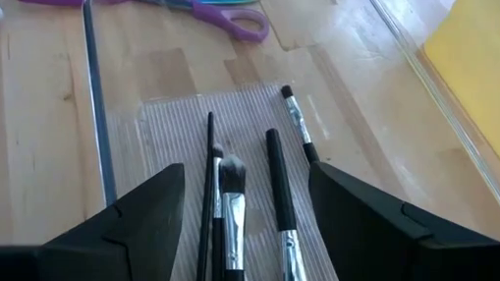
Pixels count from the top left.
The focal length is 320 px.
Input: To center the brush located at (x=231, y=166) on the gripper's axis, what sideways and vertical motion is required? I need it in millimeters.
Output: Left by 7 mm and down by 49 mm
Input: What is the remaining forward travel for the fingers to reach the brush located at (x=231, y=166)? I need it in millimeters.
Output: Roughly 104 mm
